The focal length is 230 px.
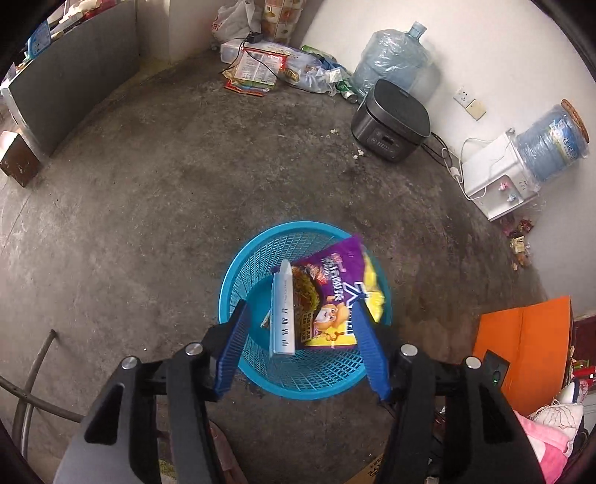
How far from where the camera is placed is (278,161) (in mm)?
608

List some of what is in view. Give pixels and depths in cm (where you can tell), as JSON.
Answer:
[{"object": "black rice cooker", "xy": [391, 127], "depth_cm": 57.5}, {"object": "purple noodle wrapper", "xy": [337, 294], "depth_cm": 37.8}, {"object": "white water dispenser", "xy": [495, 179]}, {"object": "blue mesh basket", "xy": [238, 276]}, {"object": "pale blue medicine box", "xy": [282, 309]}, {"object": "orange box", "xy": [522, 346]}]

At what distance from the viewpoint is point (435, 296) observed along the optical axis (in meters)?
0.634

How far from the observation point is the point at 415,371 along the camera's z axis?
0.067 m

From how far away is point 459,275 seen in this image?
0.699 m

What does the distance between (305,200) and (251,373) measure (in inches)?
17.82

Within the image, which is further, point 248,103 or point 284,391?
point 248,103

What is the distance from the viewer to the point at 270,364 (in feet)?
1.118

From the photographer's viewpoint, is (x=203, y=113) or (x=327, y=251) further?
(x=203, y=113)

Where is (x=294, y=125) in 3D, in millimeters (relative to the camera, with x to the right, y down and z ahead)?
(-13, -408, 669)

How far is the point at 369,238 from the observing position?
61.6cm

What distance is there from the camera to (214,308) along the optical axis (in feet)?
1.489

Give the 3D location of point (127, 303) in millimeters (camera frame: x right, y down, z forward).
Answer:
(-377, 118, 396)

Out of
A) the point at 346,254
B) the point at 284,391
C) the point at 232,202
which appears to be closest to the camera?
the point at 284,391

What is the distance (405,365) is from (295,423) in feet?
1.632

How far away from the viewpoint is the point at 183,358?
7.3 cm

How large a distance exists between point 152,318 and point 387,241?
0.641 metres

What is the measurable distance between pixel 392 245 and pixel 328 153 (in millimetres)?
345
